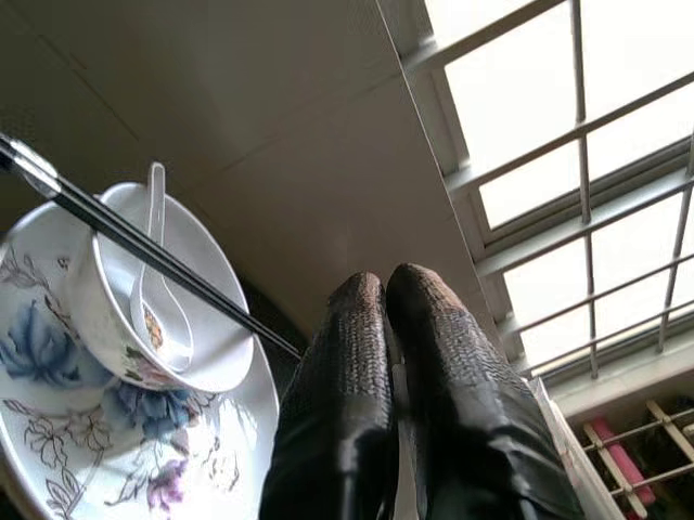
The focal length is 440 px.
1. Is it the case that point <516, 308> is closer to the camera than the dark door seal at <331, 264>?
not in view
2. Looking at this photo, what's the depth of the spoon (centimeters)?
roughly 26.5 cm
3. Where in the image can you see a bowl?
<91, 311>
